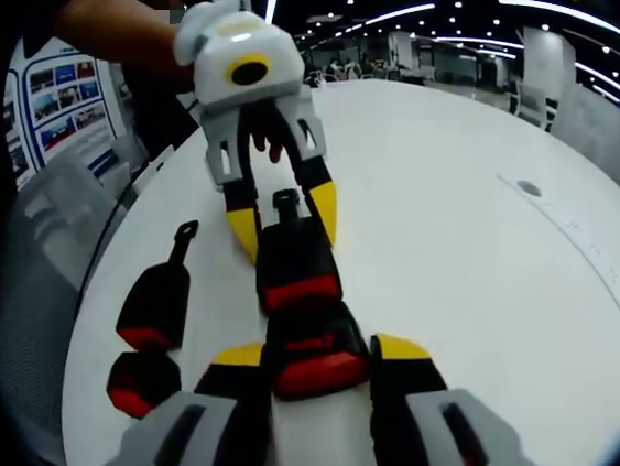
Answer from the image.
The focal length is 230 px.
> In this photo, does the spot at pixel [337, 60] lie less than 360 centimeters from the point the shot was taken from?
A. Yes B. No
B.
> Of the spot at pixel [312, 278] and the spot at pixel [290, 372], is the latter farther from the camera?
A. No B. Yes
A.
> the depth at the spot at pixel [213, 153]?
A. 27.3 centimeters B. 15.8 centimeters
B.
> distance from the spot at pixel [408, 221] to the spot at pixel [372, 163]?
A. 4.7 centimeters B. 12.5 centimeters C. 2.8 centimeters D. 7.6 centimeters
B.
